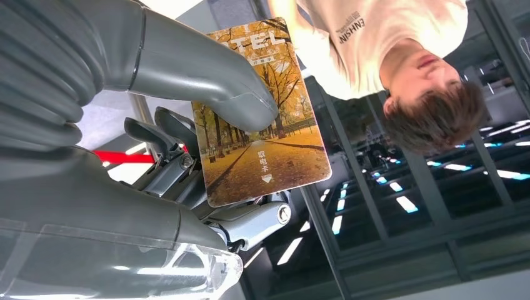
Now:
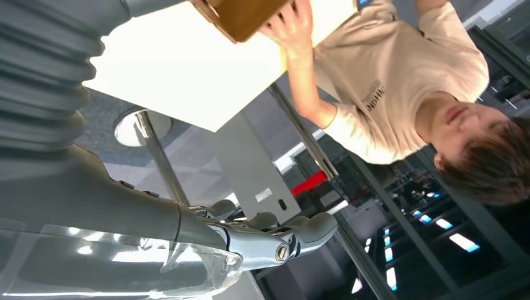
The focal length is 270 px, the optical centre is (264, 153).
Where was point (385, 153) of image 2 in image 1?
[346, 88]
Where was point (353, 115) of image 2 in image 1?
[324, 43]
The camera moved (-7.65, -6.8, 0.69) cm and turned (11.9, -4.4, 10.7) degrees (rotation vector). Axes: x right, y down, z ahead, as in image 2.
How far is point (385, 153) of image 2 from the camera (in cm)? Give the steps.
In image 1: (346, 88)
Lens distortion: small
With the camera's turn undone = (346, 88) rotated by (-11.9, 4.4, -10.7) degrees = (358, 128)
Shift in x = 358 - 385 = -27 px
Pixels from centre = 358 - 264 = 94 px
Depth = (focal length * move right - pixels from centre * move ahead) / shift = (270 * (-7.65) - 94 * 0.69) / (-27) = (-2065.5 - 64.86) / (-27) = -2130.36 / (-27) = 78.9 cm
